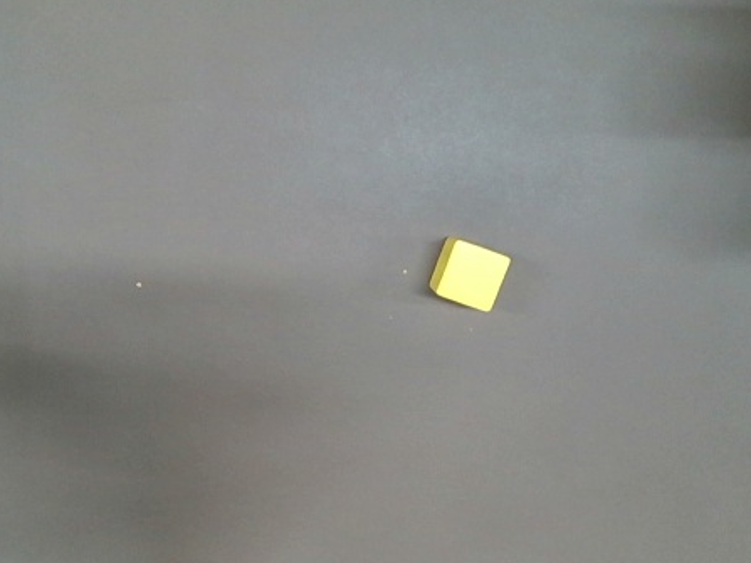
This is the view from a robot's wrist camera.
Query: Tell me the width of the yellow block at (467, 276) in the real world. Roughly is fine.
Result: 57 mm
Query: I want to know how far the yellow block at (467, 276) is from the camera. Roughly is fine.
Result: 551 mm
